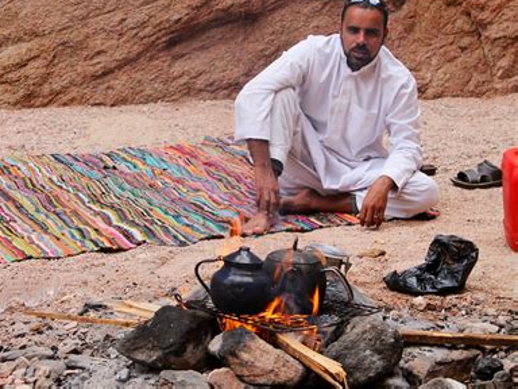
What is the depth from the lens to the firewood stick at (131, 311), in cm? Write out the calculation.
Edge pixels: (110, 305), (152, 316)
Actual size across the view ~ 14.9 cm
Apparent size = sqrt((152 - 110)**2 + (316 - 305)**2) = 43 px
Focal length ~ 990 px
Depth = focal length * actual size / apparent size = 990 * 14.9 / 43 = 343.0 cm
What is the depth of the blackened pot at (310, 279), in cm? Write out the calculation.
Edge pixels: (270, 294), (345, 274)
Actual size across the view ~ 24.6 cm
Apparent size = sqrt((345 - 270)**2 + (294 - 274)**2) = 78 px
Depth = focal length * actual size / apparent size = 990 * 24.6 / 78 = 312.2 cm
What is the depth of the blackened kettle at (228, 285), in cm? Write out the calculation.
Edge pixels: (198, 280), (271, 280)
Actual size across the view ~ 22.7 cm
Apparent size = 271 - 198 = 73 px
Depth = focal length * actual size / apparent size = 990 * 22.7 / 73 = 307.8 cm
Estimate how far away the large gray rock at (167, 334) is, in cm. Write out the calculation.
Edge pixels: (121, 339), (212, 339)
Actual size across the view ~ 27.5 cm
Apparent size = 212 - 121 = 91 px
Depth = focal length * actual size / apparent size = 990 * 27.5 / 91 = 299.2 cm
